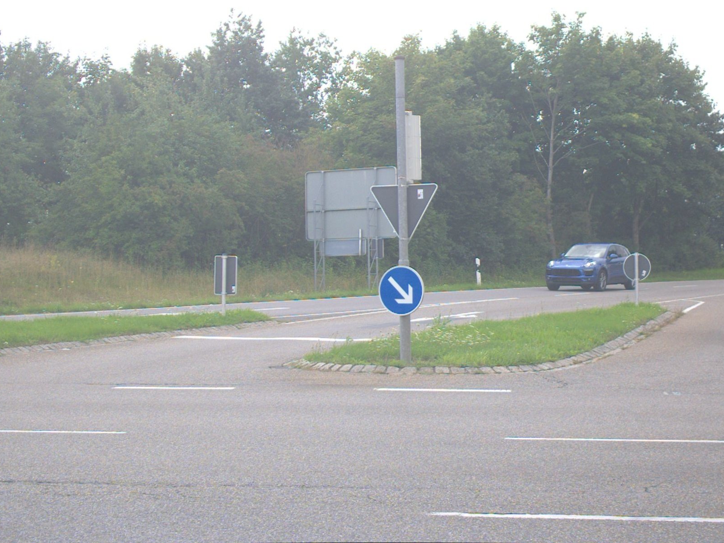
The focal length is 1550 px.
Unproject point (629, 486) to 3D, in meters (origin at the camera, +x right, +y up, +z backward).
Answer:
(1.68, -1.34, -9.73)

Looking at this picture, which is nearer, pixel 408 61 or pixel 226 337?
pixel 226 337

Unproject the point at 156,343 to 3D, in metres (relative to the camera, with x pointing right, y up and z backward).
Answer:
(-3.27, -1.13, -24.73)

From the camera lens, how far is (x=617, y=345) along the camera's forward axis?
74.4 ft

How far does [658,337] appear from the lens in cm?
2532

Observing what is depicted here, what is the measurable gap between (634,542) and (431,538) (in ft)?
3.39

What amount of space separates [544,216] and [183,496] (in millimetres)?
57407

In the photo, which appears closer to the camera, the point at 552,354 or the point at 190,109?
the point at 552,354

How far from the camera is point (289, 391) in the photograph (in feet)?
53.5

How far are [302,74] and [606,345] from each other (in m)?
49.1

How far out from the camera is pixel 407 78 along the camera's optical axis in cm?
5796

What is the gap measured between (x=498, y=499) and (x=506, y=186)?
54304 mm

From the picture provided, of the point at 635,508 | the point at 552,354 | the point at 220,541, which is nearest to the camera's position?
the point at 220,541

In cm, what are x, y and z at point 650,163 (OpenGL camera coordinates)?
(1344, 501, -7223)

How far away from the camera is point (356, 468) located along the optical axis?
10525 millimetres

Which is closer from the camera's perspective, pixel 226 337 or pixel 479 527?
pixel 479 527

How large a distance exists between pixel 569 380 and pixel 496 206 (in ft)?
148

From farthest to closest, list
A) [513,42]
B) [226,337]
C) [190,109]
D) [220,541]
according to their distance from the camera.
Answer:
[513,42] > [190,109] > [226,337] > [220,541]

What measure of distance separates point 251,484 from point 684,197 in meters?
71.4

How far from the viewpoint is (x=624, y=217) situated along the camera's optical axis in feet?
256

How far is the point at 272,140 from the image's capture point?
6009 cm

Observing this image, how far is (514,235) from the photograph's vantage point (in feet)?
208

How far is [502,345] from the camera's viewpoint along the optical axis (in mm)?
20802
